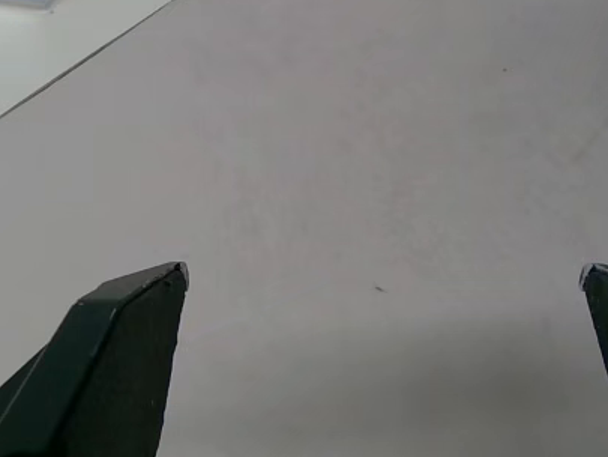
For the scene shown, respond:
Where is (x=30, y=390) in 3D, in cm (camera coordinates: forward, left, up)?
(6.4, 2.9, -1.7)

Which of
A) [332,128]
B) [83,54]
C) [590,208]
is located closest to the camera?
[590,208]

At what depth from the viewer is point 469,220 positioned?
0.190 m

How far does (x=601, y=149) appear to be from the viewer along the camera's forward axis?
18.9cm

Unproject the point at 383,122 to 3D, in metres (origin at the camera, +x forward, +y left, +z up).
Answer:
(0.216, -0.029, 0.038)

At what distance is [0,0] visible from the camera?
0.313m

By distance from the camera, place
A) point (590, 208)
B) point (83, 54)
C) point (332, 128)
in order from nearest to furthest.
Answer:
point (590, 208) < point (332, 128) < point (83, 54)

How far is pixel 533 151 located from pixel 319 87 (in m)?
0.085

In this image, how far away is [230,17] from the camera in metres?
0.264

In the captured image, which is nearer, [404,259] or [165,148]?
[404,259]

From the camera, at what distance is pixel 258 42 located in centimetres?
25.2

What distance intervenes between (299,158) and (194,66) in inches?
2.87

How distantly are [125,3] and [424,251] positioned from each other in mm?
195

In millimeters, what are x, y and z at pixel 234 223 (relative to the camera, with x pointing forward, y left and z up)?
(213, 24, 2)

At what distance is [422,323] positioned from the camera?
6.91 inches

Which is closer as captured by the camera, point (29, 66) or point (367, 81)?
point (367, 81)

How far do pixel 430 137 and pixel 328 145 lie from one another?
0.037 m

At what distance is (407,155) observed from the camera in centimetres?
20.7

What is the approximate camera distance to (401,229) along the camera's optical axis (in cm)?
19.4

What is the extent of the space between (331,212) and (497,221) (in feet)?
0.182

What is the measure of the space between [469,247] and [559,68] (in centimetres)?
7.6

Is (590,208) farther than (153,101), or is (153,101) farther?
(153,101)

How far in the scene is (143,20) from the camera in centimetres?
27.9
